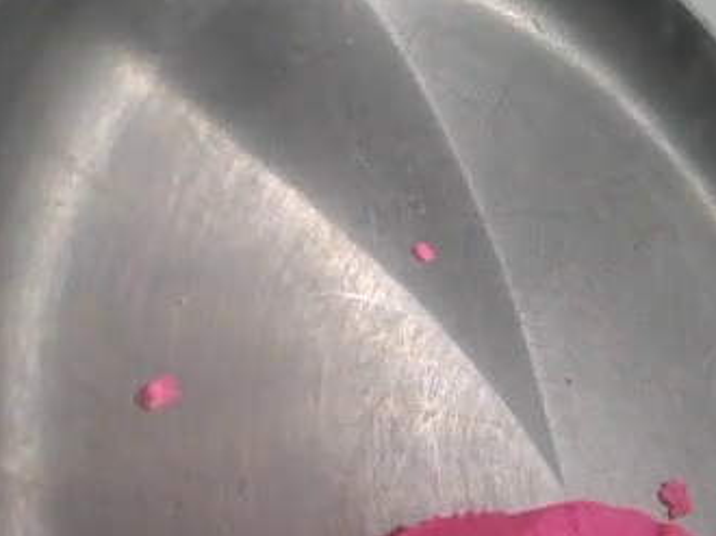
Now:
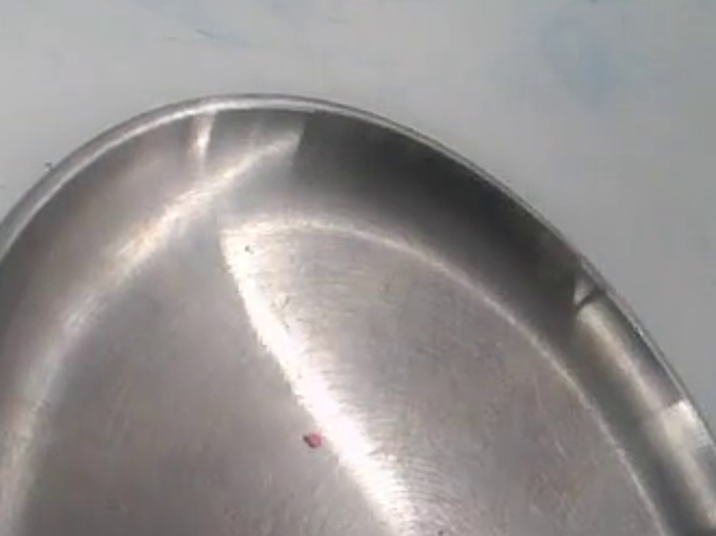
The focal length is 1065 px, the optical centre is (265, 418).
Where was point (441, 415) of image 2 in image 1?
[574, 243]
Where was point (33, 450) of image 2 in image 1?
[73, 220]
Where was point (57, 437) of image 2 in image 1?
[105, 207]
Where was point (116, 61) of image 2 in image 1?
out of view
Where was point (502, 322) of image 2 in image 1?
[647, 142]
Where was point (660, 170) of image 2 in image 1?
out of view
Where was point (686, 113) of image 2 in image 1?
out of view
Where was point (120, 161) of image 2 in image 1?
out of view
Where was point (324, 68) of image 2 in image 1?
out of view
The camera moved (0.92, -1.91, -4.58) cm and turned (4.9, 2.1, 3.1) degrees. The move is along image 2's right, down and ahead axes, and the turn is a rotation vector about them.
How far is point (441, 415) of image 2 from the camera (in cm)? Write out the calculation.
In image 1: (574, 243)
Lens distortion: small
Corrected for the turn = (574, 243) rotated by (-4.9, -2.1, -3.1) degrees = (522, 322)
Parallax in y = 322 - 415 = -93 px
Pixels from centre = 322 - 418 = -96 px
Depth = (focal length * move down - pixels from centre * move ahead) / parallax = (1065 * (-1.91) - (-96) * (-4.58)) / (-93) = (-2034.15 - 439.68) / (-93) = -2473.83 / (-93) = 26.6 cm
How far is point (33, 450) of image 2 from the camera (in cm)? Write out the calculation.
In image 1: (73, 220)
Lens distortion: small
Corrected for the turn = (73, 220) rotated by (-4.9, -2.1, -3.1) degrees = (27, 323)
Parallax in y = 323 - 450 = -127 px
Pixels from centre = 323 - 418 = -95 px
Depth = (focal length * move down - pixels from centre * move ahead) / parallax = (1065 * (-1.91) - (-95) * (-4.58)) / (-127) = (-2034.15 - 435.1) / (-127) = -2469.25 / (-127) = 19.4 cm
